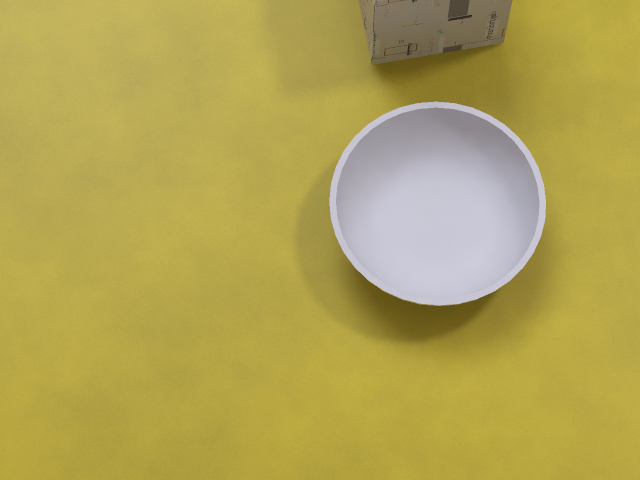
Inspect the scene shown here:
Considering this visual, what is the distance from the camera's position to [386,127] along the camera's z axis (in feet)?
2.914

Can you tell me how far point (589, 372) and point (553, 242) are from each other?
0.065m

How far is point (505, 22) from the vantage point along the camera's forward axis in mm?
904

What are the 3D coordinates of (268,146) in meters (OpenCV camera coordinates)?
(-0.025, -0.045, 0.910)

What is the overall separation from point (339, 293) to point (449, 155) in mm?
85

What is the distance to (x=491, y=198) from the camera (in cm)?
89.5

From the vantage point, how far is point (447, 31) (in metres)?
0.902

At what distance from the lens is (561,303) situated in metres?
0.884

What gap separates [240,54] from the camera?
92.5 cm

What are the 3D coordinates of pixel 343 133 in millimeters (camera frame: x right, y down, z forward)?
(11, -51, 912)

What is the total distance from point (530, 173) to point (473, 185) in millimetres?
33

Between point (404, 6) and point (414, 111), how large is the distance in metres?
0.050

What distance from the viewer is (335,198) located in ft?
2.856

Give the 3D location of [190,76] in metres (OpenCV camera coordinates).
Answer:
(-0.063, -0.079, 0.922)

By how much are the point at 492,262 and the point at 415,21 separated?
11.7 cm

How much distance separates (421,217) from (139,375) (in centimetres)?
15.1

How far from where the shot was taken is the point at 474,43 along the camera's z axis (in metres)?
0.920

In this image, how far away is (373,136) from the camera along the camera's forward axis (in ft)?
2.910
